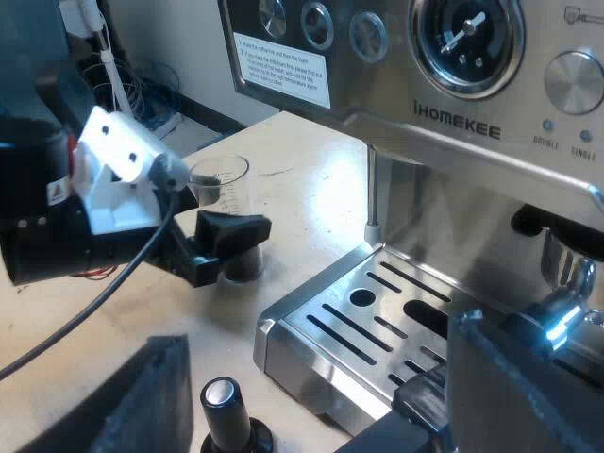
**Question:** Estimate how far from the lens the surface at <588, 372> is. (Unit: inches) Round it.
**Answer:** 14 inches

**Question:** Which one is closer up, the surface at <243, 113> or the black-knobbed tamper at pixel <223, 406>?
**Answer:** The black-knobbed tamper at pixel <223, 406>

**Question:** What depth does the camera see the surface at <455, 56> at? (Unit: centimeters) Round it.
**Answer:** 20 centimeters

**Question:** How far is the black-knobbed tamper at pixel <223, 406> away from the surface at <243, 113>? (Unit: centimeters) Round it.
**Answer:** 192 centimeters

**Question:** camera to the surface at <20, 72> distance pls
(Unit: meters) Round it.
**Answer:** 1.41 meters

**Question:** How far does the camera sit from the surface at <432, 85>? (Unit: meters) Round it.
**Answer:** 0.22 meters

